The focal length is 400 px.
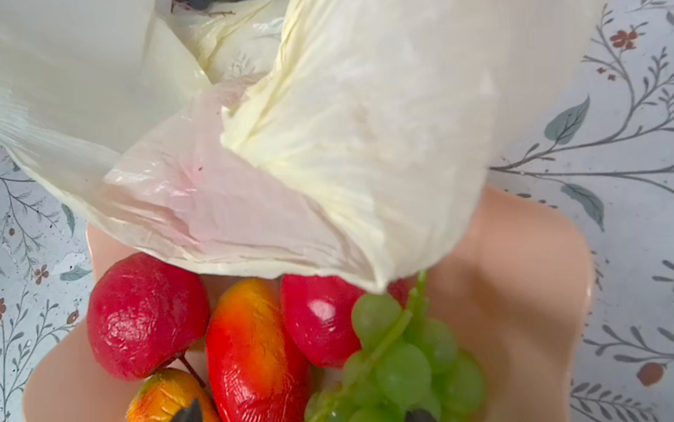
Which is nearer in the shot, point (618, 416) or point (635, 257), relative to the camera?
point (618, 416)

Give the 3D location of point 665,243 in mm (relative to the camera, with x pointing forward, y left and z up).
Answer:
(207, -156, -14)

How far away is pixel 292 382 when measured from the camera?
17.9 cm

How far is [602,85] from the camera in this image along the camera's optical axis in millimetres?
242

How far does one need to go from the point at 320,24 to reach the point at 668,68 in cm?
25.1

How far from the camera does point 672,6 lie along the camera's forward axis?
24.8 centimetres

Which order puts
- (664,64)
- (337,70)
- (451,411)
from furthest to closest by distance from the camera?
(664,64)
(451,411)
(337,70)

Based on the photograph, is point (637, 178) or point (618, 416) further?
point (637, 178)

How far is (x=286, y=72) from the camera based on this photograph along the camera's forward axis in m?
0.075

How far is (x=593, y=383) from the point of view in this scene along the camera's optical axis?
194 millimetres

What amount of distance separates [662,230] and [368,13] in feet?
0.690

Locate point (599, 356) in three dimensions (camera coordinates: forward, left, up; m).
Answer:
(0.197, -0.120, -0.062)

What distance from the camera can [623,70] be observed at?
0.242 meters

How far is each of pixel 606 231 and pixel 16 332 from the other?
15.63 inches

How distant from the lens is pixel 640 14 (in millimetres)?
251

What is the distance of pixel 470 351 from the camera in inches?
7.30

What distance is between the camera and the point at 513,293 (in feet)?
0.578

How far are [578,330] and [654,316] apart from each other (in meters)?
0.078

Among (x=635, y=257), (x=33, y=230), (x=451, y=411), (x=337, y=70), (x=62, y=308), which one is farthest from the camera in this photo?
(x=33, y=230)

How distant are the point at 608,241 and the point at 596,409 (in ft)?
0.246

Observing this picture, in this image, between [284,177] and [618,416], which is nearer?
[284,177]

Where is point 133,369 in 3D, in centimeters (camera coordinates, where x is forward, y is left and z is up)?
(18.5, 9.8, -7.1)

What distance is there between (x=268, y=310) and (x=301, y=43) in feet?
0.463
